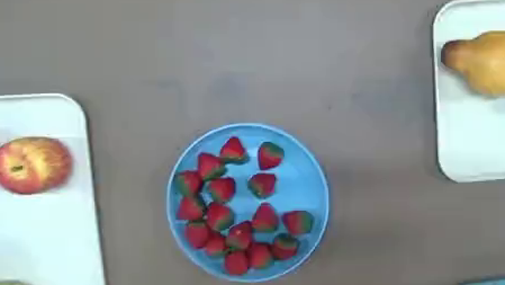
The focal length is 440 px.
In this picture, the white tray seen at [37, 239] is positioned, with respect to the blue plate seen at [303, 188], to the left.
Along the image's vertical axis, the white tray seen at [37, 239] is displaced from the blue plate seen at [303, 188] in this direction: down.
